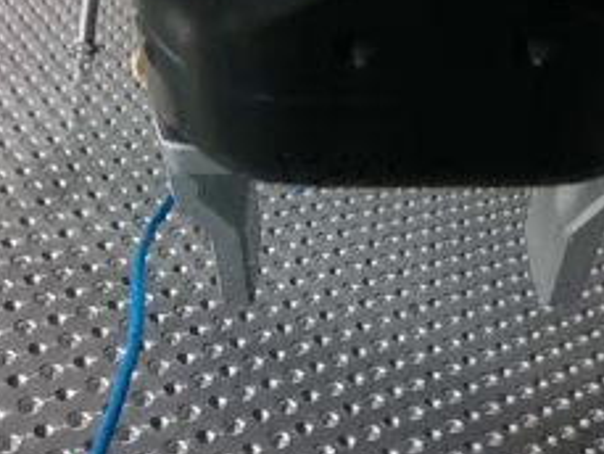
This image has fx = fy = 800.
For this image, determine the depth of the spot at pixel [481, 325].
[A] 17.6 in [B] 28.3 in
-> A
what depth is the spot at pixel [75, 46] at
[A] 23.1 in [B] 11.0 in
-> A
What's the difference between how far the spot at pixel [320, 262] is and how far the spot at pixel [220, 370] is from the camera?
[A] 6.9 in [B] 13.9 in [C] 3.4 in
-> C
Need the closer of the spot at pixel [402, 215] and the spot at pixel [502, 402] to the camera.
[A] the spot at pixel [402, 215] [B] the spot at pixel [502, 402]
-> B
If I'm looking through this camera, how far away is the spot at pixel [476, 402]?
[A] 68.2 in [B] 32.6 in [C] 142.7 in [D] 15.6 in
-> D
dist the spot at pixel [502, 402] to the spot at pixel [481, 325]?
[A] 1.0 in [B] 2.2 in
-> B
